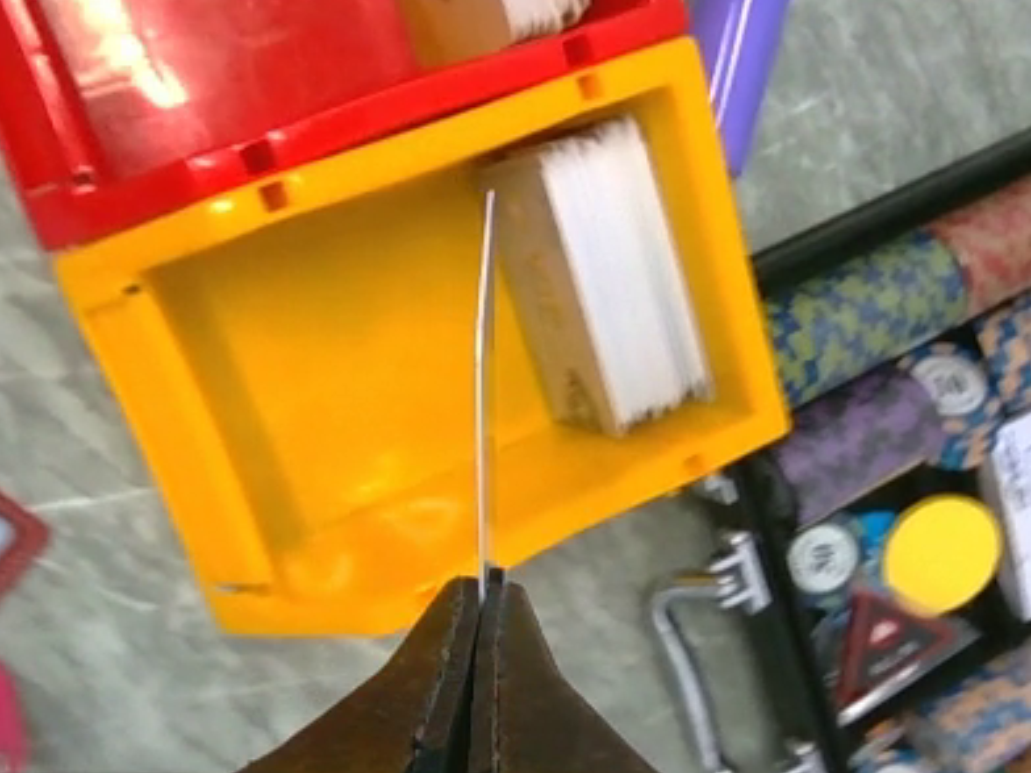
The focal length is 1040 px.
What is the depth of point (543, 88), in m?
0.268
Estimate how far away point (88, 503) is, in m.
0.323
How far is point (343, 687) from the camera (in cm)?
36.4
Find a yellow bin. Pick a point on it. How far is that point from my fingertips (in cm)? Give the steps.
Where the fingertips would meet: at (481, 609), depth ≈ 14.9 cm
Yellow bin: at (280, 335), depth ≈ 33.1 cm
Forward = object depth - fingertip depth = 33.1 - 14.9 = 18.2 cm
Right of the fingertips ≈ -7.1 cm
Down from the fingertips ≈ -6.5 cm
Total distance = sqrt(forward^2 + right^2 + down^2) = sqrt(18.2^2 + (-7.1)^2 + (-6.5)^2) = 20.6 cm
